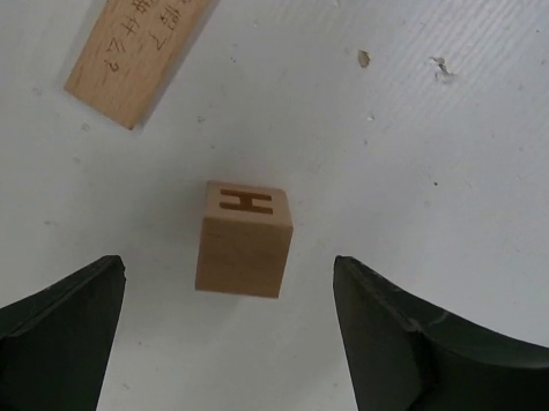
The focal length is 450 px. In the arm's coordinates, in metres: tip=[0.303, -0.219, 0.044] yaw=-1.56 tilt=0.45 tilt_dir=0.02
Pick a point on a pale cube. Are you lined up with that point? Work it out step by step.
Pale cube: at (243, 243)
Going straight down, the gripper lands at: (225, 261)
Gap right in the image ≈ 0.006 m
Gap up in the image ≈ 0.007 m
Image right, in the arm's axes = (cos(yaw), sin(yaw)) = (cos(-1.56), sin(-1.56)) = (0.011, -1.000)
Image up, in the arm's axes = (-sin(yaw), cos(yaw)) = (1.000, 0.011)
Move = gap right * image right + gap up * image up = 0.006 * (0.011, -1.000) + 0.007 * (1.000, 0.011) = (0.007, -0.006) m
Goal = tip + move = (0.303, -0.219) + (0.007, -0.006) = (0.310, -0.225) m
Distance to move = sqrt(0.007^2 + (-0.006)^2) = 0.009 m
Lined up (within 0.02 m)? 0.009 < 0.02, so yes
